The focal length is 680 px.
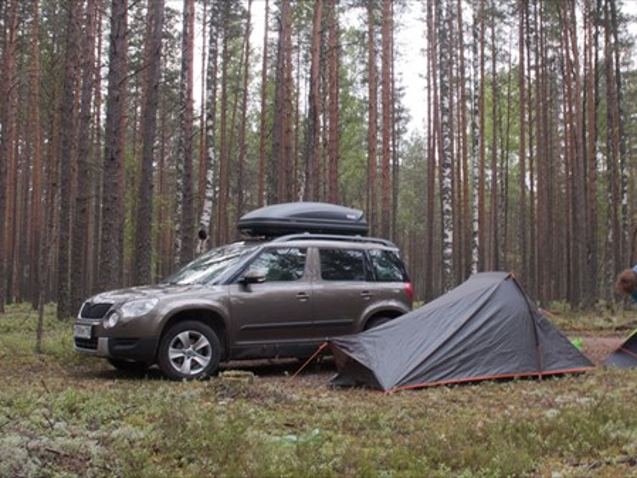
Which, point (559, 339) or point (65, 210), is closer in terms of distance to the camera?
point (559, 339)

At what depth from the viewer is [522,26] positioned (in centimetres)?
2887

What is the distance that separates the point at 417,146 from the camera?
62.2 metres

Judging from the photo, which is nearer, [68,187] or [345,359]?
[345,359]

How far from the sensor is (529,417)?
6.21 metres

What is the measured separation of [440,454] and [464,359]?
4.02m

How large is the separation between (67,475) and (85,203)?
11.4 m

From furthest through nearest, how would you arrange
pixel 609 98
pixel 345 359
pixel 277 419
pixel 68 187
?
1. pixel 609 98
2. pixel 68 187
3. pixel 345 359
4. pixel 277 419

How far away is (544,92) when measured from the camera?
1122 inches

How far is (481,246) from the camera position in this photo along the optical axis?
32479 mm

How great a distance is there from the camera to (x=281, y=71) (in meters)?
20.5

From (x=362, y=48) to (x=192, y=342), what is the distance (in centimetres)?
2995

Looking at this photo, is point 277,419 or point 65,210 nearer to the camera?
point 277,419

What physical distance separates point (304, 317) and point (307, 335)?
28 cm

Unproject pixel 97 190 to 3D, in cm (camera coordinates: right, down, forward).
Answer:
(-1100, -240, 3379)

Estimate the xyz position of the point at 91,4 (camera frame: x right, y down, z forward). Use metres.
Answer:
(-5.91, -6.09, 17.69)

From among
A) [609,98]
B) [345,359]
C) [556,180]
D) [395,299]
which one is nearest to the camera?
[345,359]

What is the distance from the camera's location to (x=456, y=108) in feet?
110

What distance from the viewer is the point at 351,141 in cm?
3954

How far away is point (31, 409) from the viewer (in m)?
5.85

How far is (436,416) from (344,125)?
31.8 m

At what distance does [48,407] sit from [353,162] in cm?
3659

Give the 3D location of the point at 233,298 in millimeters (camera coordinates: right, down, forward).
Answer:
(-1157, 810, 9252)
